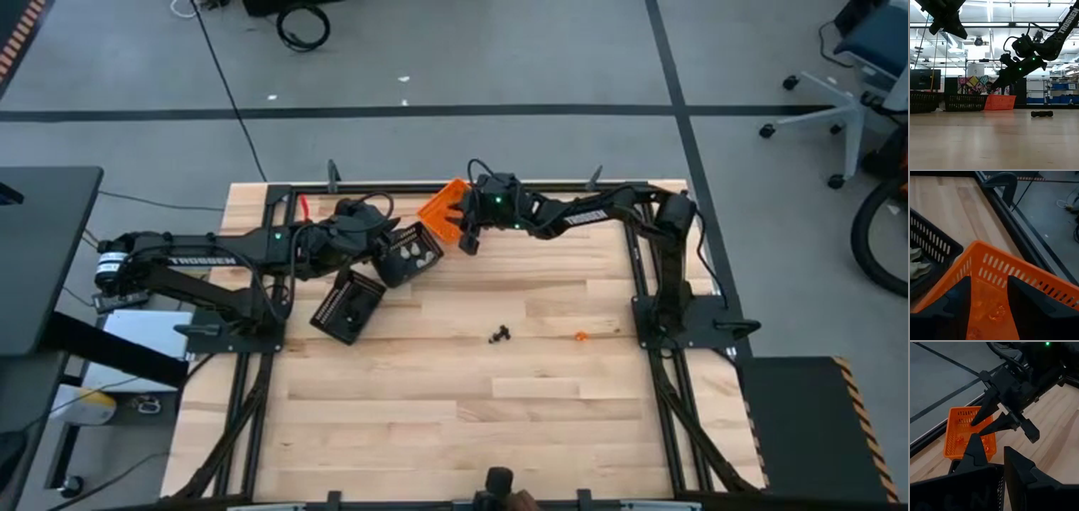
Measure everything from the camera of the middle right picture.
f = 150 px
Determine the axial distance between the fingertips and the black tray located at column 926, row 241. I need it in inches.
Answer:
About 4.4 inches along the axis.
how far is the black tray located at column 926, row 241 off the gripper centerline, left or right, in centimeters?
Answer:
My estimate is 7.7 centimeters to the left.
